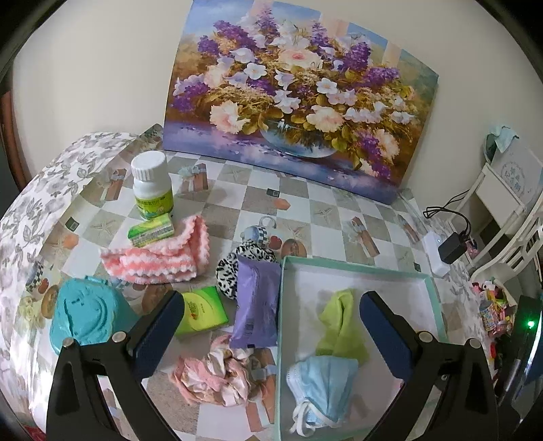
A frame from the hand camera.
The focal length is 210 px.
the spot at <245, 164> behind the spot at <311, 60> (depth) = 143 mm.
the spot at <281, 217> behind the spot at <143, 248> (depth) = 134 mm.
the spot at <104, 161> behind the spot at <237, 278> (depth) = 143 mm.
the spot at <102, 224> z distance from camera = 260 mm.
